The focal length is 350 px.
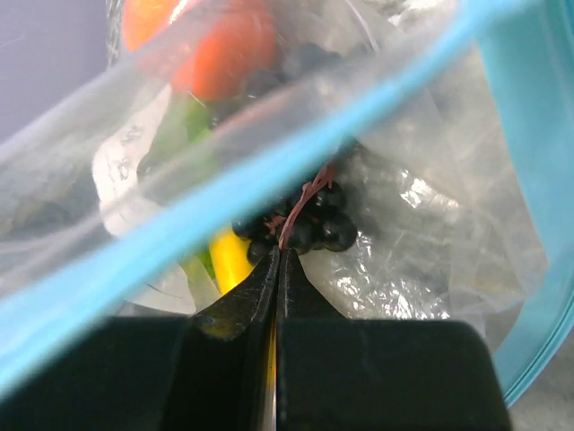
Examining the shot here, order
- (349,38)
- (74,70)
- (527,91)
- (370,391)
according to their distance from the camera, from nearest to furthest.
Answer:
(370,391), (527,91), (349,38), (74,70)

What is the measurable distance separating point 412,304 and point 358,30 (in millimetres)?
128

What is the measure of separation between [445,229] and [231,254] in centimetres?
11.6

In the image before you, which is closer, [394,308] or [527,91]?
[527,91]

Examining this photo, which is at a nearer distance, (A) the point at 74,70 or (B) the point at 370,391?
(B) the point at 370,391

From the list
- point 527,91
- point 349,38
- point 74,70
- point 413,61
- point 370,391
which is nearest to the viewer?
point 370,391

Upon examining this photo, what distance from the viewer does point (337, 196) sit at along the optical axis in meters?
0.173

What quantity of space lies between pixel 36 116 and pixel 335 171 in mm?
440

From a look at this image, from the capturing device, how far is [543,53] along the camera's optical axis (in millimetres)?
112

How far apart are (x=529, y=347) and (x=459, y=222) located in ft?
0.167

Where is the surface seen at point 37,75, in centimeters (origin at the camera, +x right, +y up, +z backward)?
(-30.9, 16.6, -42.0)

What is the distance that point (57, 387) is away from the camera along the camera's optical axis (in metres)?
0.030

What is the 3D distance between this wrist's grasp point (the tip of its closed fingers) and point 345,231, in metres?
0.036

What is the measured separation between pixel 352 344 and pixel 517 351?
0.430 feet

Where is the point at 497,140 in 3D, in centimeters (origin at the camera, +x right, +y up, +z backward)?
(7.3, 2.6, -12.6)

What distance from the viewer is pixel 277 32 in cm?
18.1

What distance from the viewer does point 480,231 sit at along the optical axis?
0.442ft

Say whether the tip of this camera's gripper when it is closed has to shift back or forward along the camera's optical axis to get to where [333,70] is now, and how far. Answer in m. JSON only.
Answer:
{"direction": "forward", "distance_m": 0.024}

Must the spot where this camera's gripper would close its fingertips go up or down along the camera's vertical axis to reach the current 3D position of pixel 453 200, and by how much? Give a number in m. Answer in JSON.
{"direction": "up", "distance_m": 0.024}

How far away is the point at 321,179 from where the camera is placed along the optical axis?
17.8cm

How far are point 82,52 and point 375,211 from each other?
1.482ft

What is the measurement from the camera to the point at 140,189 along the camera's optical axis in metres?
0.205

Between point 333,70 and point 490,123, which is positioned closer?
point 490,123

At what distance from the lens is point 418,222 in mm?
153

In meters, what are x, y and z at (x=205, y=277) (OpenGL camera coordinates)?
(-0.057, -0.042, -0.230)

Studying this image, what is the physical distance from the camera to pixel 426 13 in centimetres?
13.7

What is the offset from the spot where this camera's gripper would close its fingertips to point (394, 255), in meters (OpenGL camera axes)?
(0.052, -0.001, -0.016)
